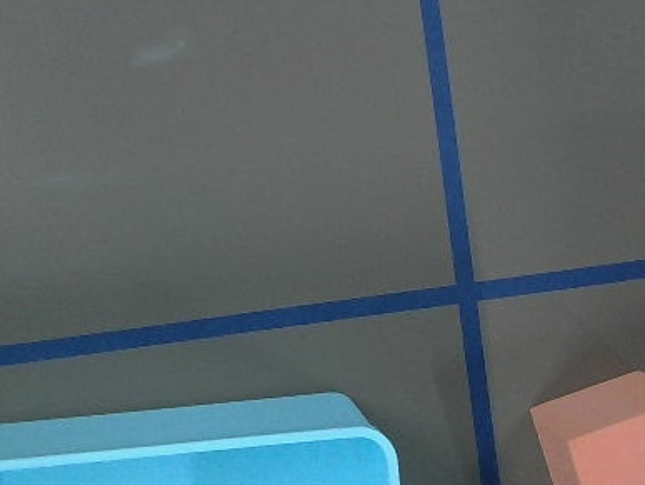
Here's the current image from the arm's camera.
[INFO] depth of the spot at pixel <457, 417>: 41.3 centimetres
[INFO] depth to the spot at pixel <120, 79>: 40.0 centimetres
[INFO] the spot at pixel <470, 155> camera distance: 40.7 centimetres
